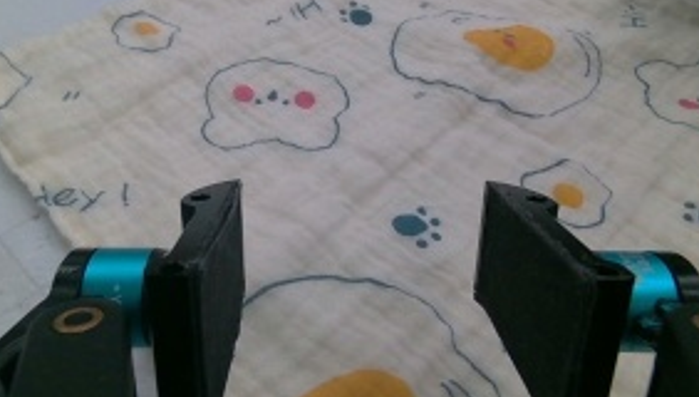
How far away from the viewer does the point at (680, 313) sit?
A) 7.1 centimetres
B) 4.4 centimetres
A
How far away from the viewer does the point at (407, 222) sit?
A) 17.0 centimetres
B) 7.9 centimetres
A
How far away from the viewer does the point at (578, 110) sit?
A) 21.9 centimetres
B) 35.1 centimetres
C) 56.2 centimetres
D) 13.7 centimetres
A
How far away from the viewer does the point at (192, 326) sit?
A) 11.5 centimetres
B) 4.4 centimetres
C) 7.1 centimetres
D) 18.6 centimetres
C
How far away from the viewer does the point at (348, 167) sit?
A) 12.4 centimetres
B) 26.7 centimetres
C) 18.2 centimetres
C
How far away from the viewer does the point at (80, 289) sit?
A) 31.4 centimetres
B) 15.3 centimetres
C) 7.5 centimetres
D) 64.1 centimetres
C
